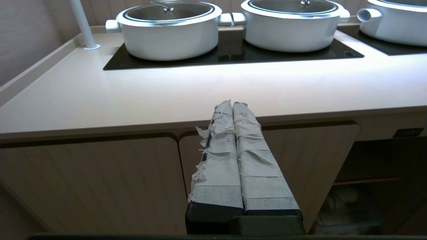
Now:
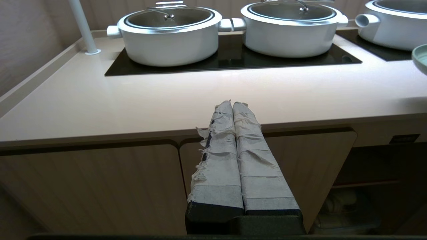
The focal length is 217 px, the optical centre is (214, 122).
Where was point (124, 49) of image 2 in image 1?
[124, 44]
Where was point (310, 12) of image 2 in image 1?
[312, 6]
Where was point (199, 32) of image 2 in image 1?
[199, 25]
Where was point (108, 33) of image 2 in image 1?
[107, 27]
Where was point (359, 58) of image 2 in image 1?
[361, 52]
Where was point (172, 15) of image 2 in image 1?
[171, 8]
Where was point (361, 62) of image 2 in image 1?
[363, 56]
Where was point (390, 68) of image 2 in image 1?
[392, 62]
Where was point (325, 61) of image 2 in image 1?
[326, 55]
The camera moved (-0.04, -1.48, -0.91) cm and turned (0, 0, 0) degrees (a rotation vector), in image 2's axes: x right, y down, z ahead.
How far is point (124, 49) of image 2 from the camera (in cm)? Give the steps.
Match in image 1: (124, 44)
Lens distortion: small
Corrected for the turn = (124, 44) rotated by (0, 0, 0) degrees = (124, 44)
Shift in y = 44 - 49 = -5 px, too small to triangulate
Depth ≈ 77.7 cm
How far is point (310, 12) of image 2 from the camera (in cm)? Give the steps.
Match in image 1: (312, 6)
Lens distortion: small
Corrected for the turn = (312, 6) rotated by (0, 0, 0) degrees = (312, 6)
Shift in y = 6 - 12 = -6 px, too small to triangulate
Depth ≈ 79.1 cm
